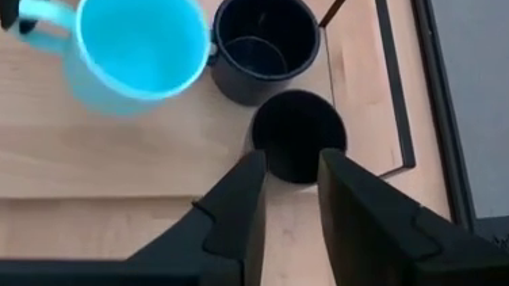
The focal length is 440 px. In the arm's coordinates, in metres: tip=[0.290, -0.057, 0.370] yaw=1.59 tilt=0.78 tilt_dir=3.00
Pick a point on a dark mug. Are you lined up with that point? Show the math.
Dark mug: at (264, 46)
Where the gripper would land if lowered straight down: (202, 256)
Error right in the image ≈ 0.059 m
Error up in the image ≈ 0.224 m
Image right, in the arm's axes = (cos(yaw), sin(yaw)) = (cos(1.59), sin(1.59)) = (-0.019, 1.000)
Image up, in the arm's axes = (-sin(yaw), cos(yaw)) = (-1.000, -0.019)
Move = error right · image right + error up · image up = 0.059 · (-0.019, 1.000) + 0.224 · (-1.000, -0.019) = (-0.225, 0.055) m
Target = tip + move = (0.290, -0.057) + (-0.225, 0.055) = (0.065, -0.002) m
Length of the move = √((-0.225)² + 0.055²) = 0.232 m
Lined up (within 0.02 m)? 0.232 ≥ 0.02, so no
